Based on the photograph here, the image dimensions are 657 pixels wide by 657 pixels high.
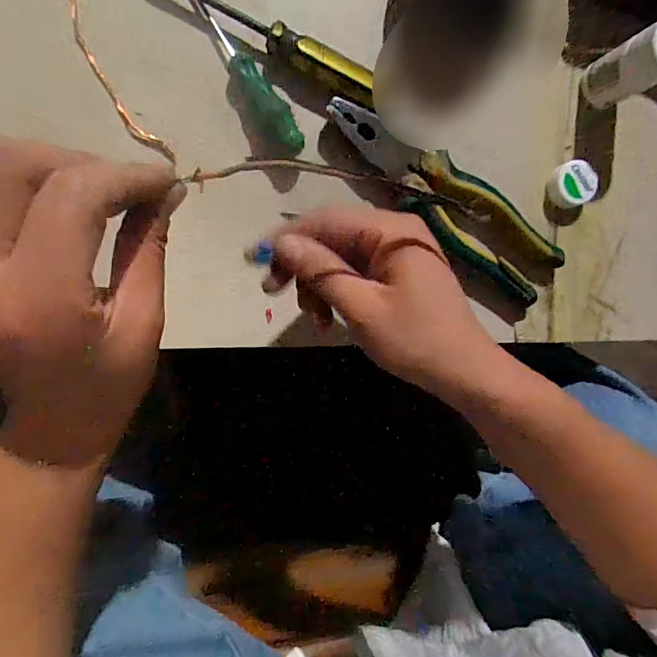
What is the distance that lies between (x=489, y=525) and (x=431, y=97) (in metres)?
0.341

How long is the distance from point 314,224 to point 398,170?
0.101 metres

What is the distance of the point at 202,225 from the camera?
0.295m

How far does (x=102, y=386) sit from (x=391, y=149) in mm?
226

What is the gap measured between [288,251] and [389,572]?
0.510 m

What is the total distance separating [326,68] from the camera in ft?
0.958

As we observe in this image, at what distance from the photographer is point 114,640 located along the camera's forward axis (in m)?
0.300

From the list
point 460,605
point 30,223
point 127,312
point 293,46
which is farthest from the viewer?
point 460,605

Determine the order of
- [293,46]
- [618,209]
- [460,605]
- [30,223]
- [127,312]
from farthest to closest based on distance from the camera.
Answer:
[460,605] > [618,209] > [293,46] > [127,312] > [30,223]

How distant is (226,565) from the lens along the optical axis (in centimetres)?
60.7

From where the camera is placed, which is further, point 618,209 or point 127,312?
point 618,209

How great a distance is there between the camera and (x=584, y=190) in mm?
324

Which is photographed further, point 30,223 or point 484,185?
point 484,185

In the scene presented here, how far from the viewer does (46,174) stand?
146 mm

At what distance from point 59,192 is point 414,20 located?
11.61 inches

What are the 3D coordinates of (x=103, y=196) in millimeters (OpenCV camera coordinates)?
(-75, -44, 151)

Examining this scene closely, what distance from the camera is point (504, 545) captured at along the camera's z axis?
1.166 feet

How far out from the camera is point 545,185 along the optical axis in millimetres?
336

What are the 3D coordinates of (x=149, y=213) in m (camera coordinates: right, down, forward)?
(-0.071, -0.045, 0.180)

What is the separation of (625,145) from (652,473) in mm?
244

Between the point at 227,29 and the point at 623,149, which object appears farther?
the point at 623,149

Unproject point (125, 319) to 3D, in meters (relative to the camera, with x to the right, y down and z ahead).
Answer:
(-0.080, -0.003, 0.177)

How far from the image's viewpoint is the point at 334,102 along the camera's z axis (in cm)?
29.4
